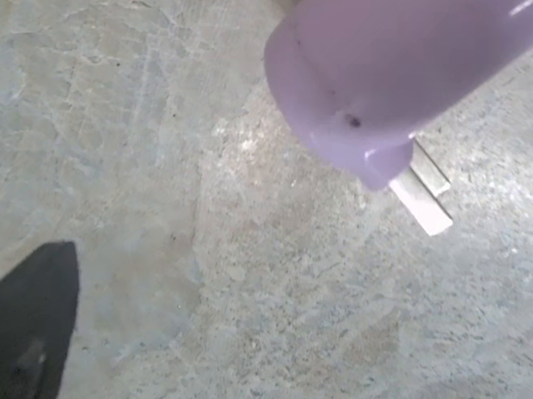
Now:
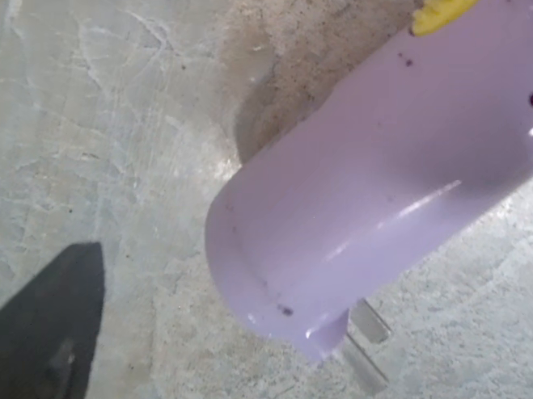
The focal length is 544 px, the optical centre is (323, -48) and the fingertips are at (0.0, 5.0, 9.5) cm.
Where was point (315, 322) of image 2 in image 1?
[377, 143]
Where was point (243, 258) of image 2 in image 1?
[309, 68]
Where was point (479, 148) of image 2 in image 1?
out of view
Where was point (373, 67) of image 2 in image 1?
out of view
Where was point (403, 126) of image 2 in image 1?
out of view
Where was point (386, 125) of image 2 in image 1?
out of view
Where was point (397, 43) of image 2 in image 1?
out of view
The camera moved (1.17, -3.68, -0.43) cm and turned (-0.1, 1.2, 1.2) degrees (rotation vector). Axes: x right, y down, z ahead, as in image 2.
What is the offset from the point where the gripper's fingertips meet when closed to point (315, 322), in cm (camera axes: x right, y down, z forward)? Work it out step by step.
Match in image 1: (377, 143)
Lens distortion: small
Without the rotation = (377, 143) rotated by (0.1, -1.2, -1.2) degrees = (369, 141)
Disparity in y = 141 - 322 = -181 px
Pixels from centre = 141 - (-48) = 189 px
Depth = (focal length * move down - pixels from centre * move ahead) / disparity = (544 * (-3.68) - 189 * (-0.43)) / (-181) = (-2001.92 - (-81.27)) / (-181) = -1920.65 / (-181) = 10.6 cm
Right of the camera ≈ -0.2 cm
Down from the camera ≈ 6.8 cm
Offset = (right, down, depth) - fingertips = (-0.2, 6.8, 10.6) - (0.0, 5.0, 9.5) = (-0.2, 1.8, 1.1) cm
Between the fingers? no
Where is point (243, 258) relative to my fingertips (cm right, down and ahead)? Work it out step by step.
Match in image 1: (309, 68)
Lens distortion: small
Without the rotation = (309, 68) rotated by (0.1, -1.2, -1.2) degrees = (300, 67)
Disparity in y = 67 - 258 = -191 px
Pixels from centre = 67 - (-48) = 115 px
Depth = (focal length * move down - pixels from centre * move ahead) / disparity = (544 * (-3.68) - 115 * (-0.43)) / (-191) = (-2001.92 - (-49.45)) / (-191) = -1952.47 / (-191) = 10.2 cm
Right of the camera ≈ -1.5 cm
Down from the camera ≈ 5.4 cm
Offset = (right, down, depth) - fingertips = (-1.5, 5.4, 10.2) - (0.0, 5.0, 9.5) = (-1.5, 0.4, 0.7) cm
Between the fingers? yes
